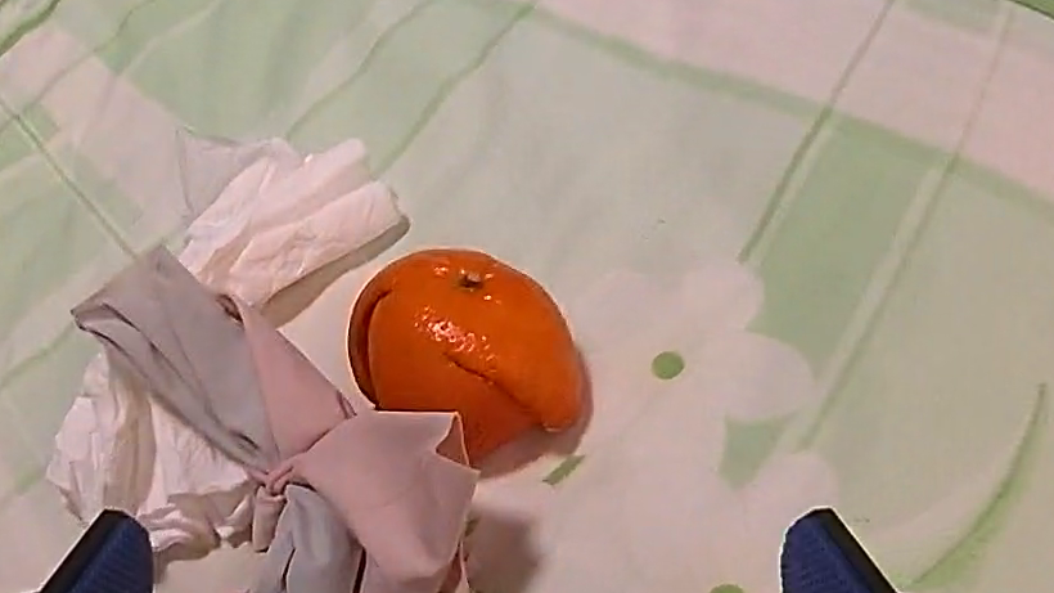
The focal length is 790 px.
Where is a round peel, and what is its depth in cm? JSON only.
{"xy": [465, 358], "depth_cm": 18.0}
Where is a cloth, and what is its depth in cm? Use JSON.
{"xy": [343, 486], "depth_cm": 16.2}
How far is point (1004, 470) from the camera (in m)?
0.15
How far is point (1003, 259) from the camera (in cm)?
17.9
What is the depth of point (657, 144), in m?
0.24
